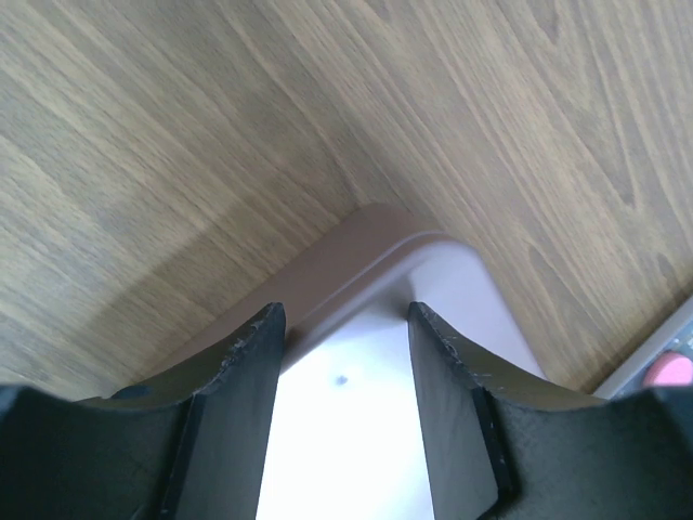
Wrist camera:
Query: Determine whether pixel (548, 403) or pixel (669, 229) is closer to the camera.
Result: Pixel (548, 403).
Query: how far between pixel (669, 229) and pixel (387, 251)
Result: 243 mm.
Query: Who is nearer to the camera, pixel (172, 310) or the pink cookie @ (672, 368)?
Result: Pixel (172, 310).
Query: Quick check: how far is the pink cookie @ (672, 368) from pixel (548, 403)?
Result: 344 mm.
